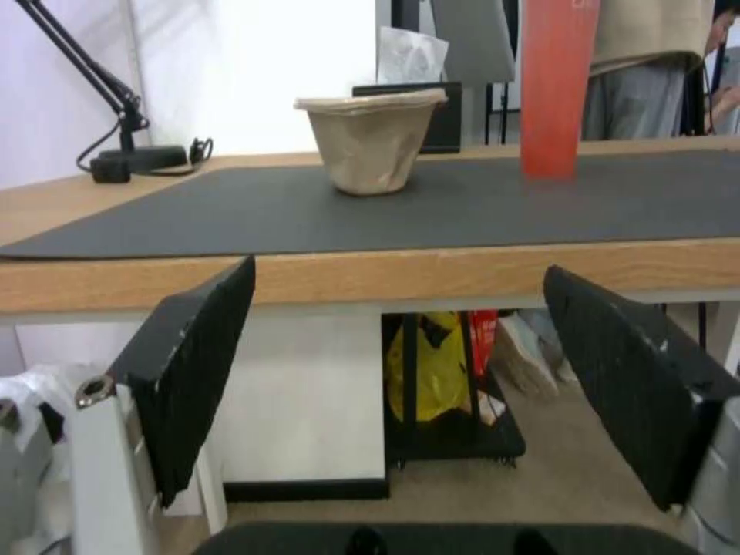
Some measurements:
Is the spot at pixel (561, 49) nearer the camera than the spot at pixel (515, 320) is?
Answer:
yep
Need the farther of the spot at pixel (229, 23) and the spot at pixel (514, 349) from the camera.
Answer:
In this photo, of the spot at pixel (229, 23) and the spot at pixel (514, 349), the more distant one is the spot at pixel (514, 349).
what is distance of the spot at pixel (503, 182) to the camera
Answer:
The spot at pixel (503, 182) has a depth from the camera of 39.5cm.
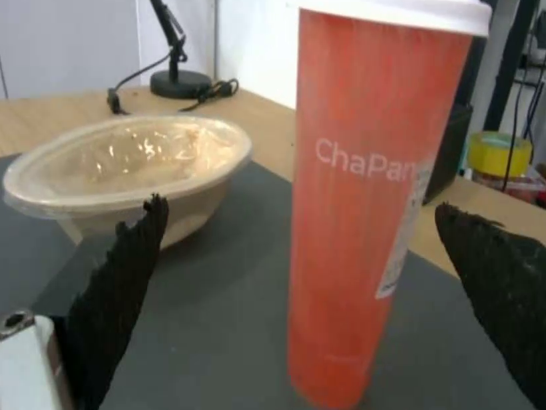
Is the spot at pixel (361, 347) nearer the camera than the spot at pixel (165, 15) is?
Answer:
yep
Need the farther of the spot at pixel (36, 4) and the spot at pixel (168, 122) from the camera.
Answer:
In this photo, of the spot at pixel (36, 4) and the spot at pixel (168, 122), the more distant one is the spot at pixel (36, 4).
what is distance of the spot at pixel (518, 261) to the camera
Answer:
The spot at pixel (518, 261) has a depth from the camera of 8.6cm.
